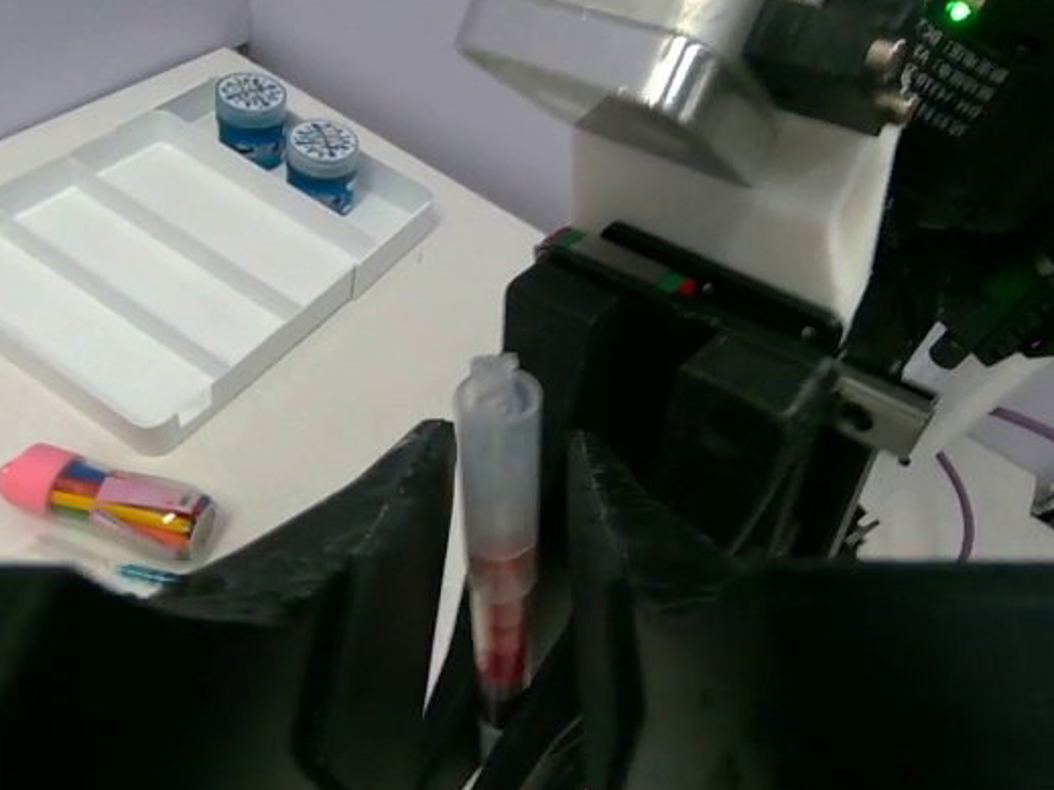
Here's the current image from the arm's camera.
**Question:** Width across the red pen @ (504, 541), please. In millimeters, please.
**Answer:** Around 11 mm across.

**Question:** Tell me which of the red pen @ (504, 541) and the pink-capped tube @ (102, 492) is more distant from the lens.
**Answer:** Farther: the pink-capped tube

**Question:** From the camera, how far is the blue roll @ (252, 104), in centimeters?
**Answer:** Looks like 73.0 cm.

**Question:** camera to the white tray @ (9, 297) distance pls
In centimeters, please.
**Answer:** That's 60.7 cm.

